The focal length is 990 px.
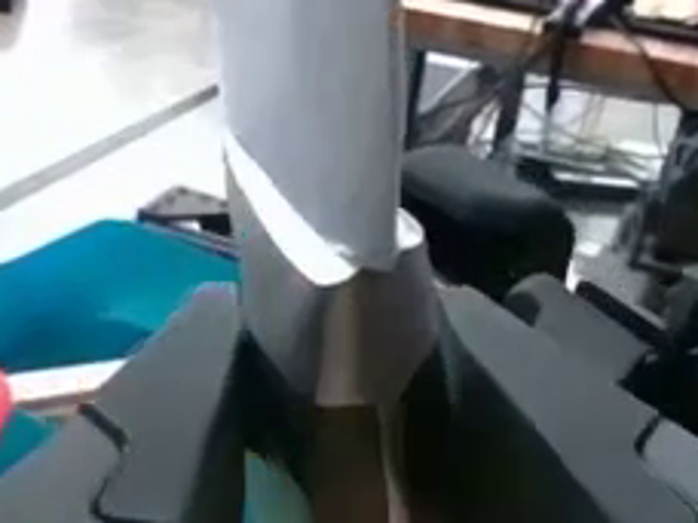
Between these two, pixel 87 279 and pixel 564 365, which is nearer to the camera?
pixel 564 365

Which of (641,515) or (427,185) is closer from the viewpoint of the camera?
(641,515)

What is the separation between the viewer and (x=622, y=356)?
177mm

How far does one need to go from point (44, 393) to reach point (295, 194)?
0.46 metres

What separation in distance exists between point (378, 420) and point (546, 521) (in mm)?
18

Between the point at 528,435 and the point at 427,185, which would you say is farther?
the point at 427,185

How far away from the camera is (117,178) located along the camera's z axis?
2.94 metres

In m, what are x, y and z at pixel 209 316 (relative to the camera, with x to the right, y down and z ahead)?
(-0.014, 0.005, 0.097)

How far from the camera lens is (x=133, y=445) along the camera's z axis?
0.07 metres

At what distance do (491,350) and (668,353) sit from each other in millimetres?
111

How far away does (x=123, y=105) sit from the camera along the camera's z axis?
11.447 feet

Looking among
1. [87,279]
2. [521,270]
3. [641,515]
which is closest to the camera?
[641,515]

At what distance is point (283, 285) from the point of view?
8.2 cm

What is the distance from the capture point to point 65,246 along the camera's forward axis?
23.54 inches

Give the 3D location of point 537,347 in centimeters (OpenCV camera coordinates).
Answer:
(1.6, 0.7, 9.1)

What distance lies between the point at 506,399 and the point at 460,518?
0.02m

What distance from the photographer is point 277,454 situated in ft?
0.31

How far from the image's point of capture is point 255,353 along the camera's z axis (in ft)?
0.30

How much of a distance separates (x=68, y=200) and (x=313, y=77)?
2.83 m

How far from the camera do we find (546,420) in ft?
0.25

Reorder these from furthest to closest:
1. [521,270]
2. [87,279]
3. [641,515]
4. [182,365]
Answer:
[87,279], [521,270], [182,365], [641,515]

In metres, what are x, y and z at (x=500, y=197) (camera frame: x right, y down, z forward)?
(0.032, -0.014, 0.220)
